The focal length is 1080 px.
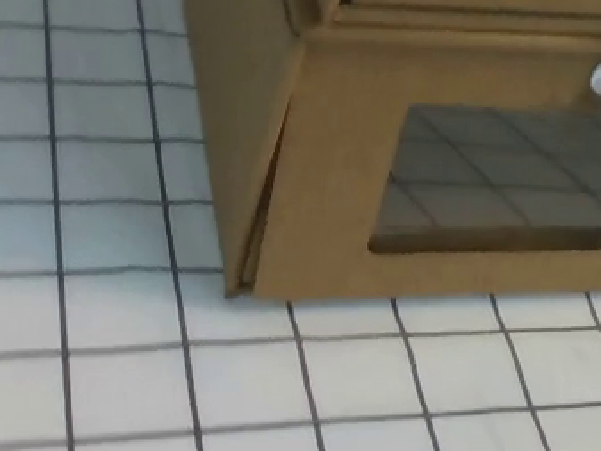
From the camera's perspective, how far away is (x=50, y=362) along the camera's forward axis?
1.283ft

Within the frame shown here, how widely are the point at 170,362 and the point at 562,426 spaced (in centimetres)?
15.2

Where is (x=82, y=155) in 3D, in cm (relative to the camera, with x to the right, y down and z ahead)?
(-9.1, -2.9, 46.0)

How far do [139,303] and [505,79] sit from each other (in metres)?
0.16

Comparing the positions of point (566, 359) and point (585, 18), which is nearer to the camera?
point (585, 18)

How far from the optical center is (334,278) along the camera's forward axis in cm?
42.1

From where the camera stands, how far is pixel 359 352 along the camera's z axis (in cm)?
41.8

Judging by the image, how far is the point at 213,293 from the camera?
42.5cm

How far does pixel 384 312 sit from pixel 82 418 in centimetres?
12.8

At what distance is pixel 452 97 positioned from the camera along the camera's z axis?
36.3cm

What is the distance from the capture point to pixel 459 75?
35.6 cm

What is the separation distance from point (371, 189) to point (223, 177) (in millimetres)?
73

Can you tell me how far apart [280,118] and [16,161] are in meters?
0.14

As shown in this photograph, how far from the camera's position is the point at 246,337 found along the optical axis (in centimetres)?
41.3

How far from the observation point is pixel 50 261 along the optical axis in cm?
42.1

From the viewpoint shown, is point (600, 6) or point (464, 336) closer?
point (600, 6)

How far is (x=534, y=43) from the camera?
0.35 metres

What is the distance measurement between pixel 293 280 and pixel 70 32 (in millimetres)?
178

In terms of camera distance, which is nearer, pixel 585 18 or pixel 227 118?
pixel 585 18

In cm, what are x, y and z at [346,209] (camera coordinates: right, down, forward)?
(1.7, -0.6, 39.4)

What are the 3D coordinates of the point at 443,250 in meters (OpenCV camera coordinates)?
(0.057, 0.010, 0.429)
